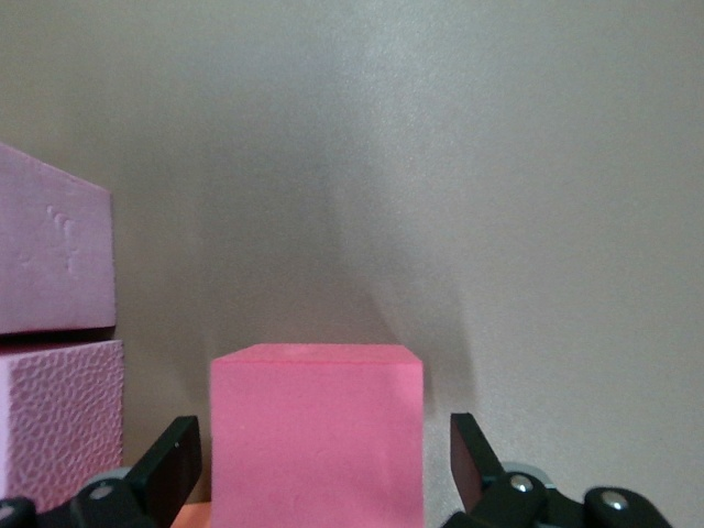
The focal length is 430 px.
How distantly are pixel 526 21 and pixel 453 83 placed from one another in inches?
1.78

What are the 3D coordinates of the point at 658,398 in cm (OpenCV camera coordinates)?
(12.6, 5.5, 17.4)

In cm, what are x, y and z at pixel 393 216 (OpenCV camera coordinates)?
(1.7, -2.1, 18.4)

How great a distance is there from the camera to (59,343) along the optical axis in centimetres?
16.3

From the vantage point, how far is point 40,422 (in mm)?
132

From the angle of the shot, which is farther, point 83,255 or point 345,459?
point 83,255

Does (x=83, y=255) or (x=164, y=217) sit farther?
(x=164, y=217)

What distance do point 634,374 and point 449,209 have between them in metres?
0.103

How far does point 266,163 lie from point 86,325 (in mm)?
97

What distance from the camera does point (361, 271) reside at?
0.597 feet

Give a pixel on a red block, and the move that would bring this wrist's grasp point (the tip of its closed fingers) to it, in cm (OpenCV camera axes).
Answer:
(317, 435), offset (0.0, -1.3, -4.6)

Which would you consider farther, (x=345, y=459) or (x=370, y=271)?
(x=370, y=271)

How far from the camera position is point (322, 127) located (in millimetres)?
189

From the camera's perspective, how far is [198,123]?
0.190 m

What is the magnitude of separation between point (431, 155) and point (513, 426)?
0.119m

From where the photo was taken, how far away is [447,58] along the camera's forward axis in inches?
7.55

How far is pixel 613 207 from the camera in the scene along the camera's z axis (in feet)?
0.602

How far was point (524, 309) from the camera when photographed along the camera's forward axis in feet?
0.588
